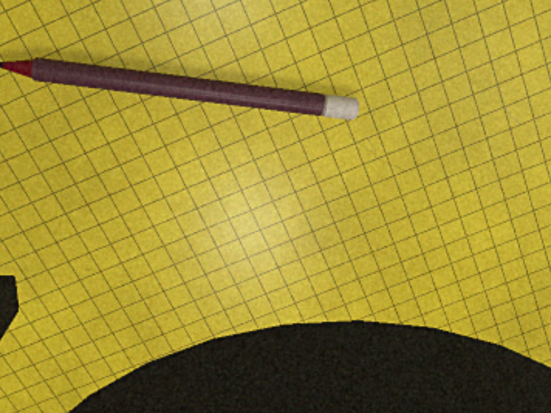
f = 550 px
(1) Of the pen located at (184, 87) and point (527, 285), which sits deeper in the scene?
Solution: It would be point (527, 285).
(2) Point (359, 112) is how far from the camera?
Solution: Roughly 21 centimetres from the viewpoint.
(3) What's the camera's distance to point (404, 54)?
Solution: It's about 20 centimetres away.
(4) If you stretched a string from the pen located at (184, 87) straight to point (41, 238), how long would it be?
Solution: It's about 9 centimetres.
(5) how far is it point (219, 87) to point (527, 285)
Solution: Somewhere around 16 centimetres.
(6) how far is point (359, 112) from point (404, 54) in real life
Solution: ~3 centimetres
(7) How far does point (276, 47) sit from point (65, 143)?
Solution: About 9 centimetres.
(8) Need depth of point (41, 238) from the camera.
Solution: Maybe 22 centimetres.
